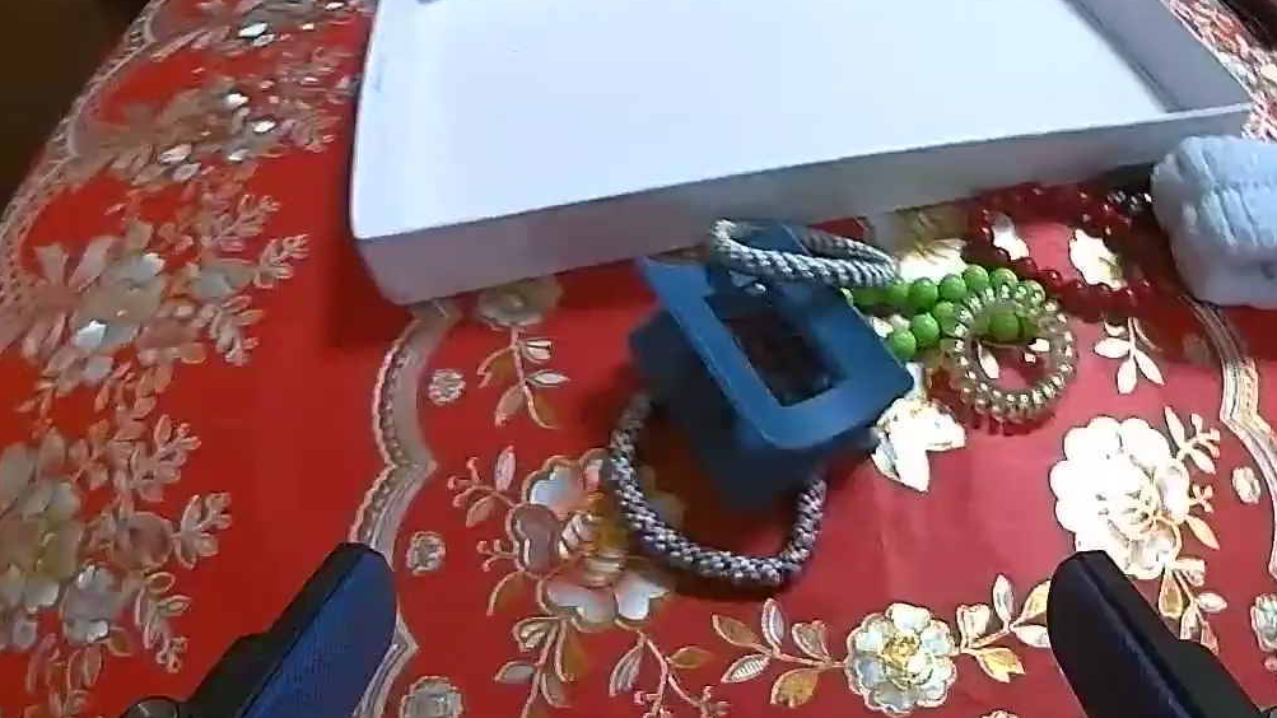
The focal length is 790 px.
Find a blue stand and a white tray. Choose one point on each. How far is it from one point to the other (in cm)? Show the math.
Blue stand: at (763, 446), depth: about 17.8 cm
White tray: at (586, 84), depth: about 30.2 cm
Gap in the image plane: about 14.3 cm
Depth gap = 30.2 - 17.8 = 12.4 cm
Total distance = sqrt(gap in the image plane^2 + depth gap^2) = sqrt(14.3^2 + 12.4^2) = 18.9 cm
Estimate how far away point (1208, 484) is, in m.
0.201
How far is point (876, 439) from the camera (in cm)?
21.1
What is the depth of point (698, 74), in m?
0.304
